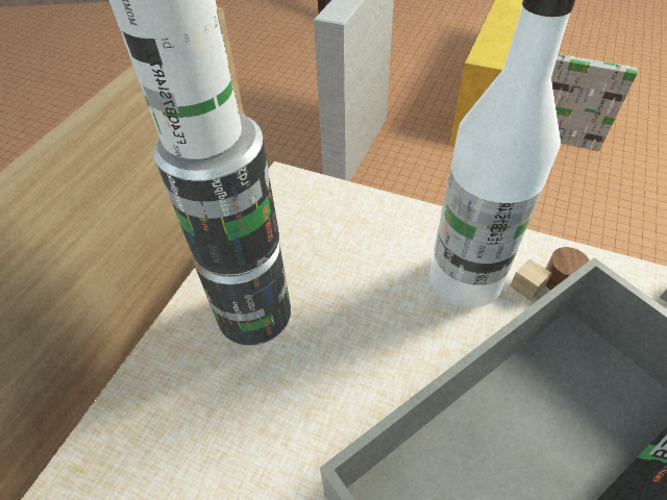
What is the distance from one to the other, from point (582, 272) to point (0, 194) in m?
0.464

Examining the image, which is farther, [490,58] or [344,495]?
[490,58]

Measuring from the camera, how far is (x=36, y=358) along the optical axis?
427 millimetres

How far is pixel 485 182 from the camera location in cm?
37.7

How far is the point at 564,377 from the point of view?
1.472ft

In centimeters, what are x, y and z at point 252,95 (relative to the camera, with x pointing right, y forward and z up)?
(-38.9, 239.4, 74.6)

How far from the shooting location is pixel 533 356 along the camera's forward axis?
1.517 ft

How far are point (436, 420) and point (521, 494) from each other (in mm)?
83

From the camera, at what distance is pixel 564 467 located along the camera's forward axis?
40.0cm

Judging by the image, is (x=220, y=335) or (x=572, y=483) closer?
(x=572, y=483)

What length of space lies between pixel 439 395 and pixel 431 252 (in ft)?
0.650

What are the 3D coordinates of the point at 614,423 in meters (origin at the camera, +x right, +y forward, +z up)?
(0.238, 0.421, -0.147)

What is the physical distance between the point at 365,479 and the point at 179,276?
0.329 meters

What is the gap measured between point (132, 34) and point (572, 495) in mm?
439

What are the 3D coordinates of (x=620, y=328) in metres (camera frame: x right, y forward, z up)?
(0.260, 0.449, -0.071)

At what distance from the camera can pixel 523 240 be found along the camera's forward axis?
1.824 ft

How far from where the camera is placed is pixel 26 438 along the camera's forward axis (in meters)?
0.443

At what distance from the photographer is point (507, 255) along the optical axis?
44.2cm

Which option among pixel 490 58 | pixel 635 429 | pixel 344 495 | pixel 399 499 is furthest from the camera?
pixel 490 58

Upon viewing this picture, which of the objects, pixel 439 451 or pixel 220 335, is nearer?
pixel 439 451

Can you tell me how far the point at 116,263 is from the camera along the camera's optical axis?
48.6cm

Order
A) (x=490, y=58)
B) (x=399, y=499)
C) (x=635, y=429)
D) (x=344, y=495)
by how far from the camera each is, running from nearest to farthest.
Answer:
(x=344, y=495) < (x=399, y=499) < (x=635, y=429) < (x=490, y=58)

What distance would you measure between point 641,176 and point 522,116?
1959 millimetres
